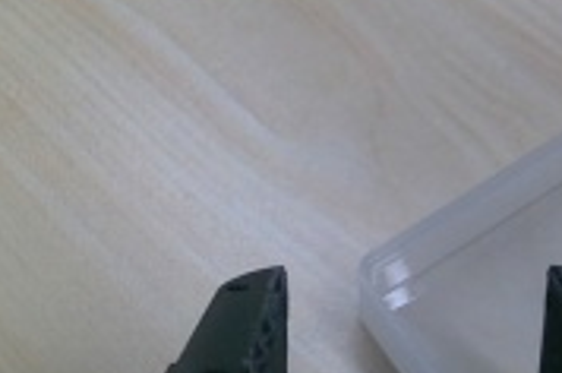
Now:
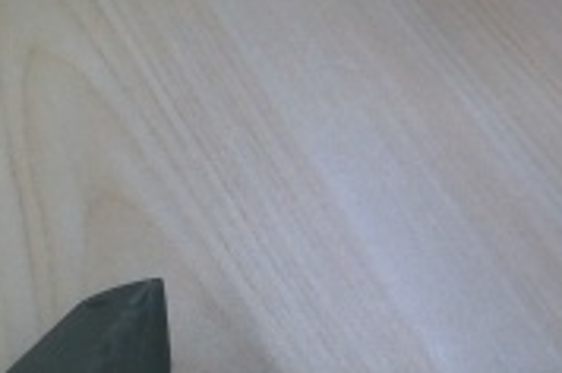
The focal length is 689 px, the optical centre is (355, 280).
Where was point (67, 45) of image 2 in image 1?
out of view
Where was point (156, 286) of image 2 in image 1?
on the gripper
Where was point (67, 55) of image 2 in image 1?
out of view
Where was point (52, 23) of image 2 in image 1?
out of view
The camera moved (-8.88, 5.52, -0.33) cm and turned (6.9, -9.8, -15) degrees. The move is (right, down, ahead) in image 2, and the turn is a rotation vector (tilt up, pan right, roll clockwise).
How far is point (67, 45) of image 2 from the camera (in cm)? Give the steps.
Same point in image 1: out of view, so can't triangulate
Depth by eye ≈ 14.7 cm
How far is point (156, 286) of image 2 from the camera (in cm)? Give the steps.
Same point in image 1: it moves with the camera, so can't triangulate
Depth by eye ≈ 8.8 cm
